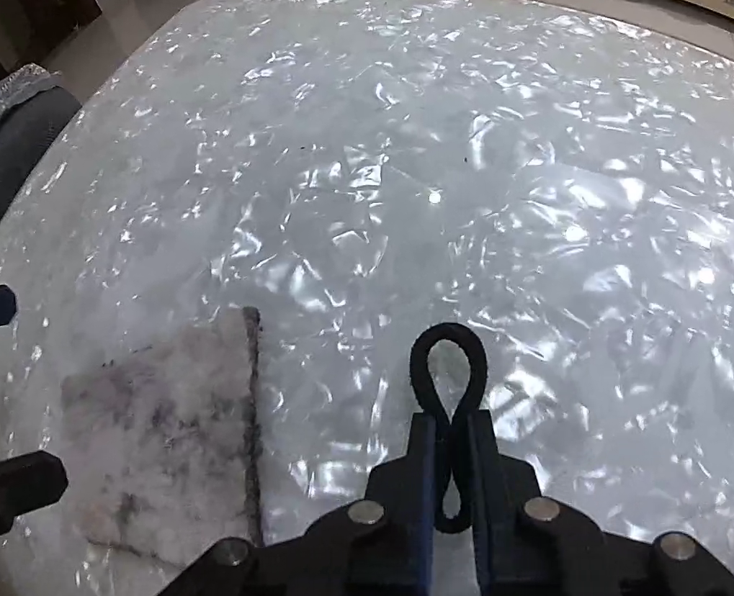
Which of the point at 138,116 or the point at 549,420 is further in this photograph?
the point at 138,116

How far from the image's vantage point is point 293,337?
0.154 metres

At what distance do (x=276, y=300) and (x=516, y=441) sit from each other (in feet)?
0.318

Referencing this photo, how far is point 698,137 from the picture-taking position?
0.507ft

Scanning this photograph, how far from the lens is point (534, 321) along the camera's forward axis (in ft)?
0.448

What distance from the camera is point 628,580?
0.053m

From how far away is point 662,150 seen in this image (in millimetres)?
155

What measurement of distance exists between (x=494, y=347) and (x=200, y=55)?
28.3cm

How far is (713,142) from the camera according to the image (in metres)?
0.151

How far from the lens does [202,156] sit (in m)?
0.211

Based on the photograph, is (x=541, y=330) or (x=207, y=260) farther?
(x=207, y=260)

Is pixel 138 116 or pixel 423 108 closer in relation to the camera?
pixel 423 108

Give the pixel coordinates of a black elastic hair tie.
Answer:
(449, 364)

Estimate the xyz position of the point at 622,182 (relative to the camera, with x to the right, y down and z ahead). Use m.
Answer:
(0.101, -0.048, 0.152)

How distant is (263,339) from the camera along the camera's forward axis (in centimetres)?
15.6

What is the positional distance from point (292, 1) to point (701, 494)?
0.375m

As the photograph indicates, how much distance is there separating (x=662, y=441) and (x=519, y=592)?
0.083 metres

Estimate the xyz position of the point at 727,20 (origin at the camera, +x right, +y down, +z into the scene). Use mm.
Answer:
(1039, -887, 802)
